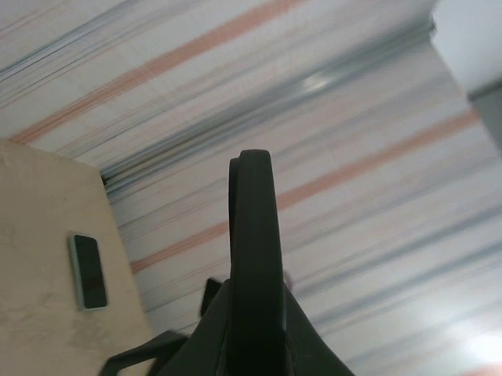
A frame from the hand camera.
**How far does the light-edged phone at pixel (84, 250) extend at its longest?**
151 millimetres

